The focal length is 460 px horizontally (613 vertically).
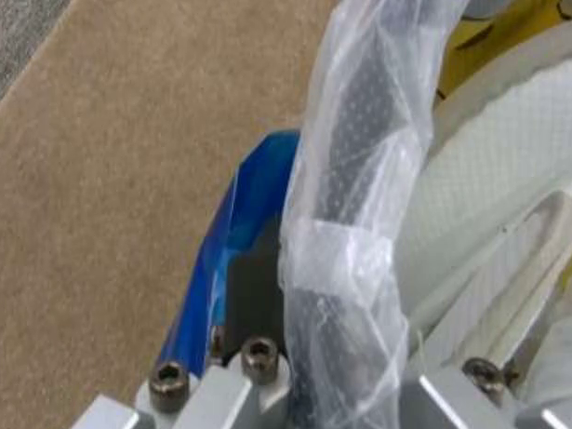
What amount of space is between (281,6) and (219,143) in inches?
7.43

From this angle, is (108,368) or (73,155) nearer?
(108,368)

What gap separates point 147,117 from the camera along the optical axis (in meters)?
0.490

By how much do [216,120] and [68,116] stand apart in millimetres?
157

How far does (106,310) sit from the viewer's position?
1.337 feet

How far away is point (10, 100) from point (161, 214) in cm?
17.8

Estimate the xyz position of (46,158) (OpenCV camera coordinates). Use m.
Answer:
(-0.239, -0.042, 0.440)

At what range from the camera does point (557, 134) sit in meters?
0.159

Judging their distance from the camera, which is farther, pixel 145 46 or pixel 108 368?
pixel 145 46

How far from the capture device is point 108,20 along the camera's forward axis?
0.519 meters

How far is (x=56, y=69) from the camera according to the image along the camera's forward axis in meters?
0.477

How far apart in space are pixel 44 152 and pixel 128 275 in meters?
0.130

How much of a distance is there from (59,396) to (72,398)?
0.033 feet

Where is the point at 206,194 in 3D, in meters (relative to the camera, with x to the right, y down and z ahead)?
(-0.084, -0.015, 0.481)

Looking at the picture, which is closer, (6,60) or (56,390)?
(56,390)

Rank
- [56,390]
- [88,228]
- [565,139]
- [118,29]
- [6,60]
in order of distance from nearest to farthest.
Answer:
[565,139] < [56,390] < [88,228] < [6,60] < [118,29]

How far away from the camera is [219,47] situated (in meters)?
0.554

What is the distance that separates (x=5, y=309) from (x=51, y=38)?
0.235 m

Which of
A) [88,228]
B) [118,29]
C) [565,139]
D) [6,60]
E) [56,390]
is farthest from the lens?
[118,29]

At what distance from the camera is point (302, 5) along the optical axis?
0.622m

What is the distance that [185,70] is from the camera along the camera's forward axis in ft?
1.732

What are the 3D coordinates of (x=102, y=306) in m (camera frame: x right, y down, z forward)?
(-0.170, 0.064, 0.408)

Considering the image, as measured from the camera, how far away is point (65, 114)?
1.517 feet
